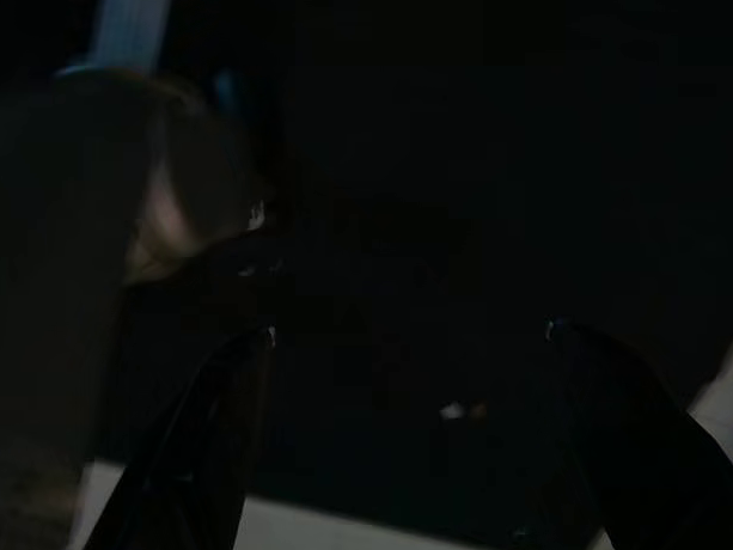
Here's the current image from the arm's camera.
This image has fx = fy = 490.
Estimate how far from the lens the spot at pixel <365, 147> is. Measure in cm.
Roughly 34.1 cm
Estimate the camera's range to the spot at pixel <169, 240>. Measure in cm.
Roughly 18.9 cm
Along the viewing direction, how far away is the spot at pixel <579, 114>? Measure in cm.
Roughly 33.4 cm
